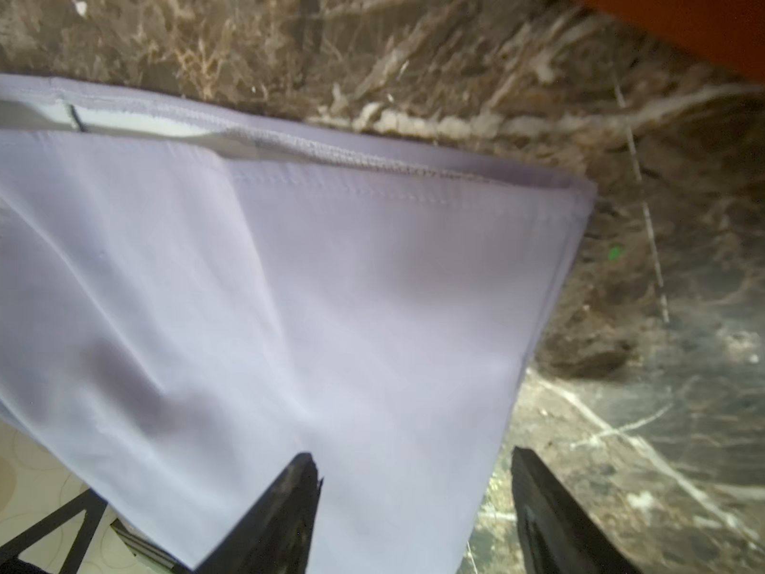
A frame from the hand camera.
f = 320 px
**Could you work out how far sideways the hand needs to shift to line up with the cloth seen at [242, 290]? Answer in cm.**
7.2 cm to the left, more or less.

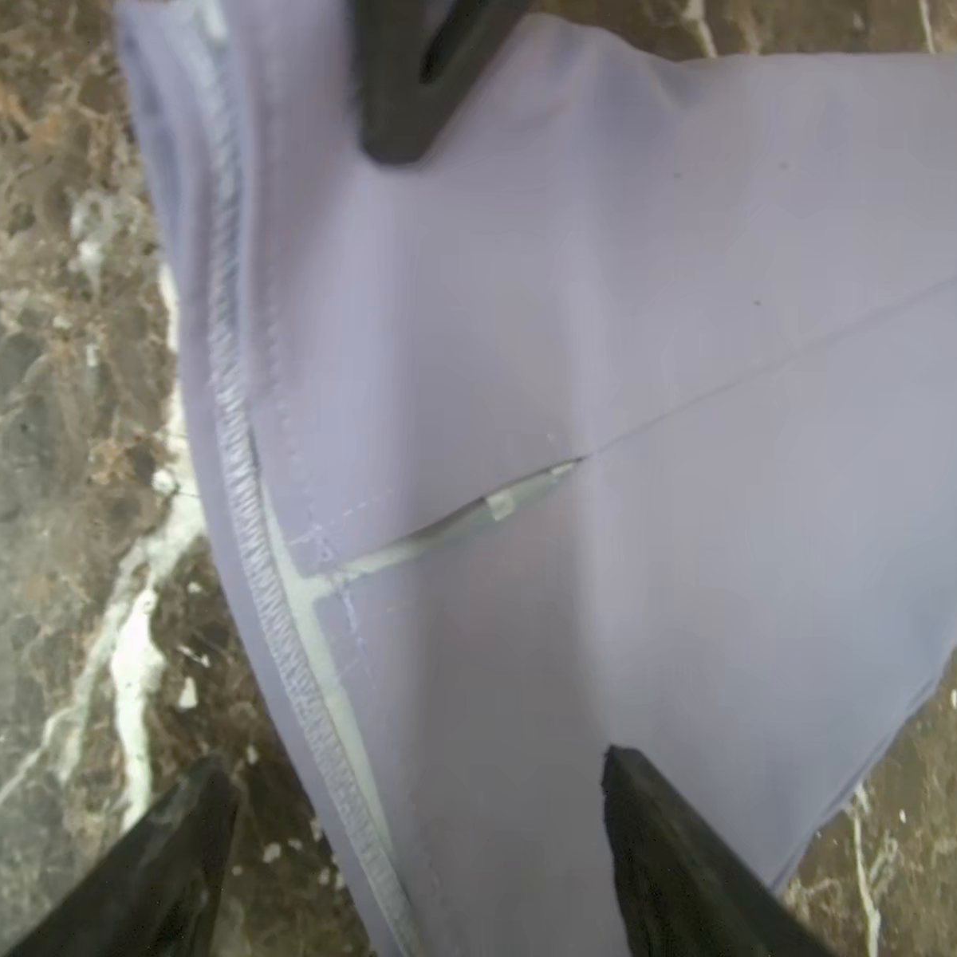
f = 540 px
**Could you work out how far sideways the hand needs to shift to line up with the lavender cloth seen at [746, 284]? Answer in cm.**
10.3 cm to the right, more or less.

